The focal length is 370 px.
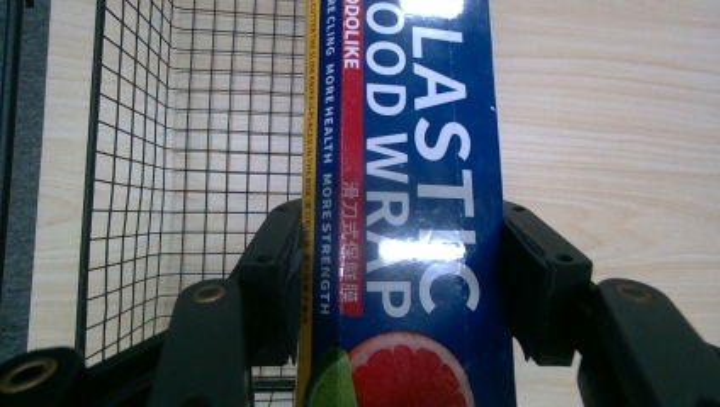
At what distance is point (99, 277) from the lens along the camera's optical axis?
0.23m

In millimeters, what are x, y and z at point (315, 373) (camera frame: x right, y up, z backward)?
(-9, -33, -72)

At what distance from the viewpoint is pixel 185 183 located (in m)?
0.23

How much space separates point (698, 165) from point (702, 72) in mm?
70

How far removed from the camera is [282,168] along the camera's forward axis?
23.9cm

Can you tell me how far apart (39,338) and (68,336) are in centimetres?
1.6

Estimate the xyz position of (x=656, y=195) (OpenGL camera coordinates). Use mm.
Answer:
(216, 6, -267)

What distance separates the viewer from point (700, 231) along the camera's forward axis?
0.27 m

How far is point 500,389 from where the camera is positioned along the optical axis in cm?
7.3

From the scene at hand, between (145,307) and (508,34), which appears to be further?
(508,34)

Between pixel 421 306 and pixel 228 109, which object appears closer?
pixel 421 306

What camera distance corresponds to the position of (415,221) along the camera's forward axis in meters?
0.08

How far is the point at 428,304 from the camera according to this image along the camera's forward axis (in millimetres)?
75

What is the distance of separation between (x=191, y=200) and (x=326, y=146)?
0.596 feet

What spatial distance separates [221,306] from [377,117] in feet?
0.16

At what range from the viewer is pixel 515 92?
25.8 centimetres

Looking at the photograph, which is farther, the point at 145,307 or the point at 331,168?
the point at 145,307

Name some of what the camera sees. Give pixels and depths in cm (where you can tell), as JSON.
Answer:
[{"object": "wire basket", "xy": [172, 170]}, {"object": "plastic wrap box", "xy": [408, 204], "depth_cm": 7.9}]
